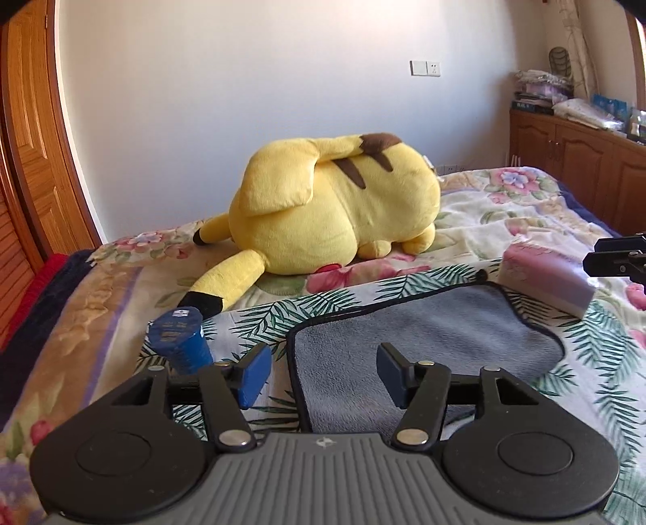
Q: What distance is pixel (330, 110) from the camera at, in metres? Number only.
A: 1.253
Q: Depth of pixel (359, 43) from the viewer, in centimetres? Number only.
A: 107.4
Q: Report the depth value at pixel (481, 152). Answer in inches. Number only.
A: 56.6
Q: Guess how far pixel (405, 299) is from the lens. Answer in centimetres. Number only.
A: 38.1
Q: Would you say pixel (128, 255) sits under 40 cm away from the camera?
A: No.
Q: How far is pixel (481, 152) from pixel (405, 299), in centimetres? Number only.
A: 151.2
